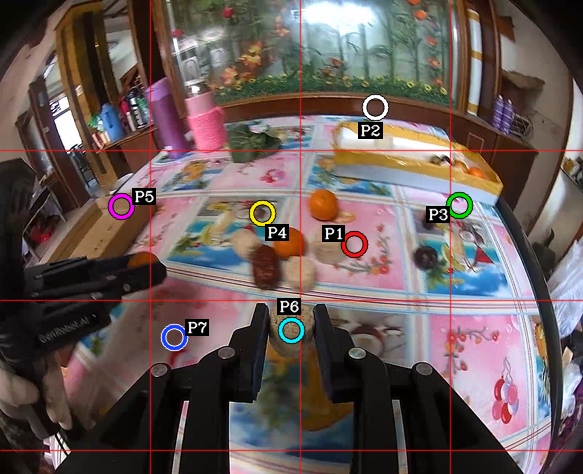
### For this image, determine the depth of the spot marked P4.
28.0cm.

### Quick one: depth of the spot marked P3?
25.6cm.

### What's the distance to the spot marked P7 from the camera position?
17.8cm.

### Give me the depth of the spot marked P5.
34.0cm.

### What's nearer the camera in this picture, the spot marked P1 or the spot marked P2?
The spot marked P1.

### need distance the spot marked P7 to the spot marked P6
13.5cm.

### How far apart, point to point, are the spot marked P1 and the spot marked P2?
114.6cm.

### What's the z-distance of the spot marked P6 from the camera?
10.6cm.

